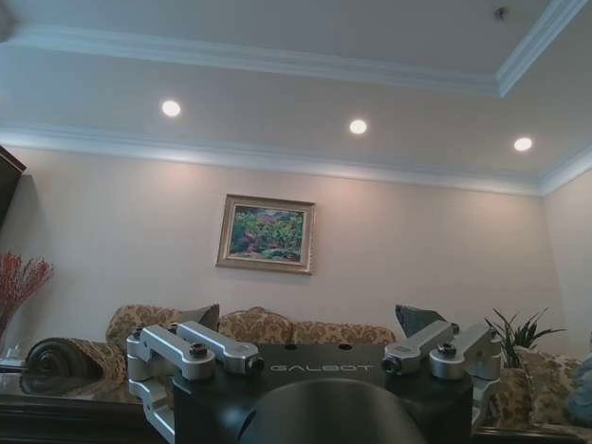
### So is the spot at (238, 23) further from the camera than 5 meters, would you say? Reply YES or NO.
NO

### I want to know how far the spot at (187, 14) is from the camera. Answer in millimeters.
2356

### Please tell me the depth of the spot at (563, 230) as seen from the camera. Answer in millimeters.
3319

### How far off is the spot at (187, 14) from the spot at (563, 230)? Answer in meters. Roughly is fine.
3.52

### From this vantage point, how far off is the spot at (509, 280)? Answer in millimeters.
3254

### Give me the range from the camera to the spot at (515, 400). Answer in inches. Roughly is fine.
65

